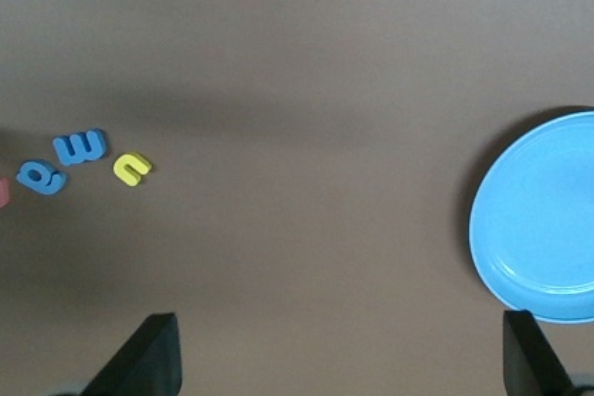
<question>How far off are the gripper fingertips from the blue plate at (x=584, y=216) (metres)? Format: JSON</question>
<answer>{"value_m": 0.367}</answer>
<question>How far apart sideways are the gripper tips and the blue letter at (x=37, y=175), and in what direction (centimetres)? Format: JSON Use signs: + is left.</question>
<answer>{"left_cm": 26.7}</answer>
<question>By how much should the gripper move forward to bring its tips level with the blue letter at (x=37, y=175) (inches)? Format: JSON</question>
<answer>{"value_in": 11.3}</answer>
